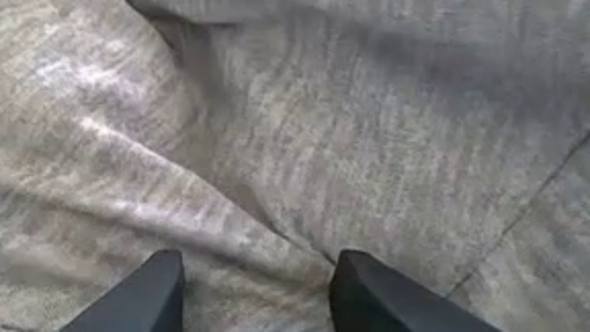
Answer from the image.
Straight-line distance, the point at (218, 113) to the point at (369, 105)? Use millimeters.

About 26 millimetres apart.

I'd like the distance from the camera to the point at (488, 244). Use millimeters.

It's about 109 millimetres away.

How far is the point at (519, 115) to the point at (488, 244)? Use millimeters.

They're about 20 millimetres apart.

